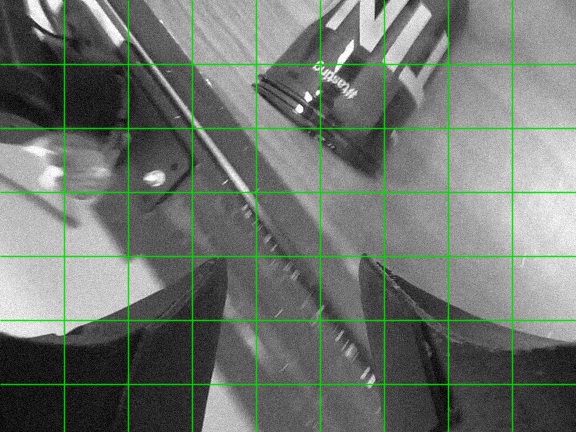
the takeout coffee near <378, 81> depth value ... 166mm
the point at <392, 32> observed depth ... 165mm
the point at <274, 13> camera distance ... 254mm
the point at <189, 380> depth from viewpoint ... 100mm
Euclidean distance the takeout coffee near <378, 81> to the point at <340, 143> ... 34mm
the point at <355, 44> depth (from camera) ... 163mm
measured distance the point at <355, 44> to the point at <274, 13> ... 122mm
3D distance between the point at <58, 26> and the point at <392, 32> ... 320mm
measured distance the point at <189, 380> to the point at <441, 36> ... 190mm
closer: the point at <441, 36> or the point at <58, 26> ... the point at <441, 36>
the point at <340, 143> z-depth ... 169mm
